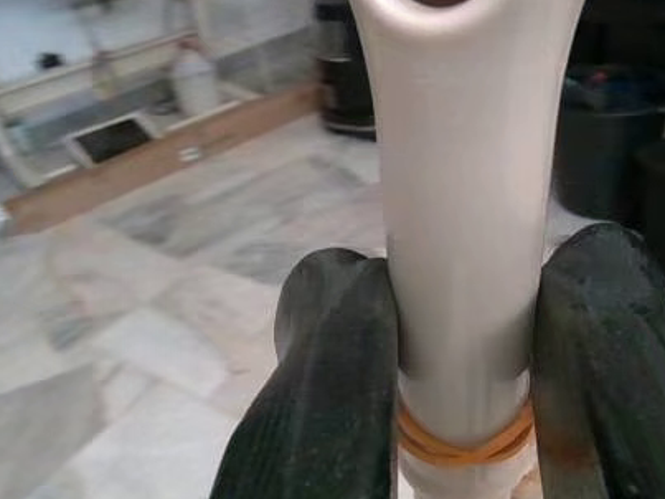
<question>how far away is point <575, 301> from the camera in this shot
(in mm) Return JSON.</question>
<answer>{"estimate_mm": 78}</answer>
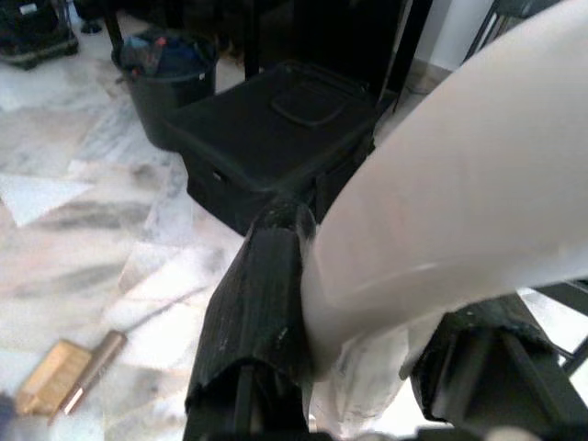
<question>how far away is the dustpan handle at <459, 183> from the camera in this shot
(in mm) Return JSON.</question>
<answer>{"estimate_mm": 61}</answer>
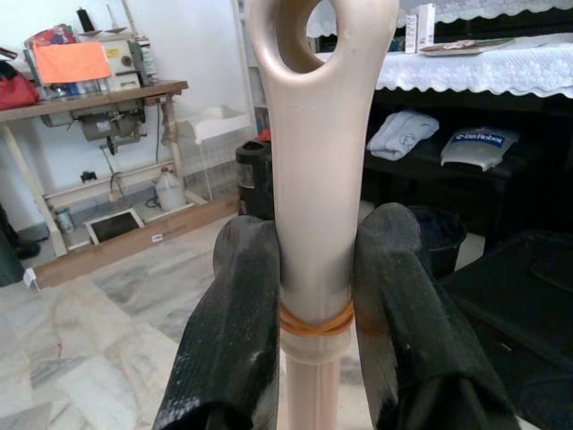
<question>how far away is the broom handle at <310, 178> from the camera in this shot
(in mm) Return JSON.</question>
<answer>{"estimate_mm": 78}</answer>
